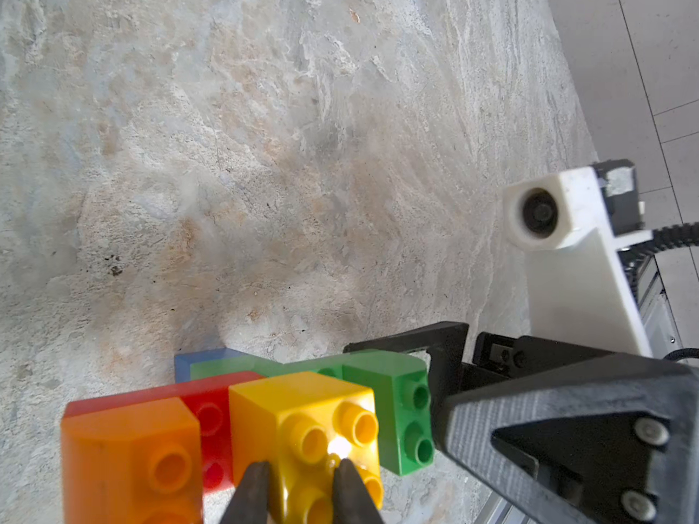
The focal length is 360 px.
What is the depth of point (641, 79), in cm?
47.7
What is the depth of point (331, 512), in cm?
8.7
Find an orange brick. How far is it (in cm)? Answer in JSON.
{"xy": [130, 450], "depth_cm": 7.6}
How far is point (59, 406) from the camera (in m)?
0.175
